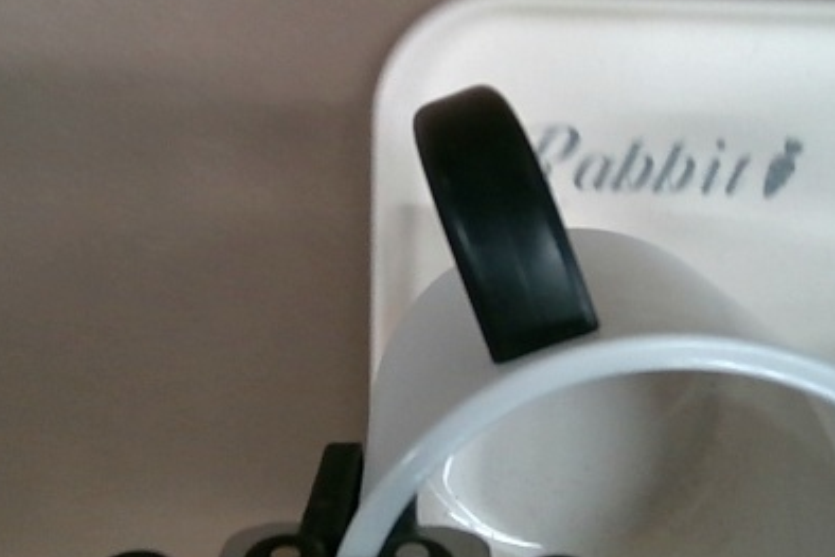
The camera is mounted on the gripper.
Prompt: For this photo, is the black handle or the cup closer to the camera?
Response: The black handle

Prompt: What is the real-world size of the black handle at its longest in cm? Roughly is fine. Say it as you would aloud.
Response: Four centimetres

